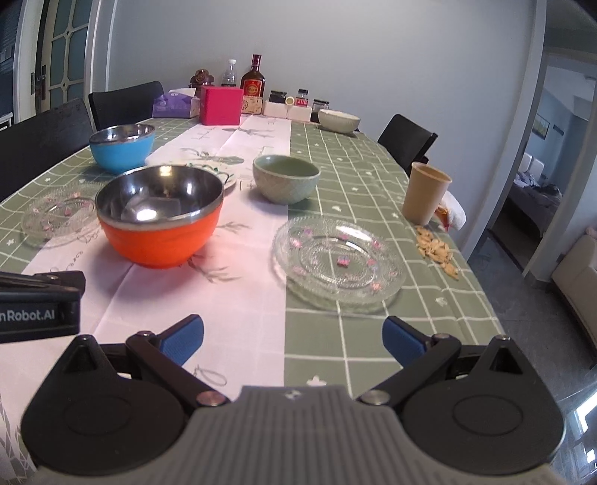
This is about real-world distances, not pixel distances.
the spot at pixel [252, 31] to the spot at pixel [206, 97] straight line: 48.2cm.
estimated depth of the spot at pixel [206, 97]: 70.3cm.
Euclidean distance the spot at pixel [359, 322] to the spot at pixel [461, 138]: 128.3cm.
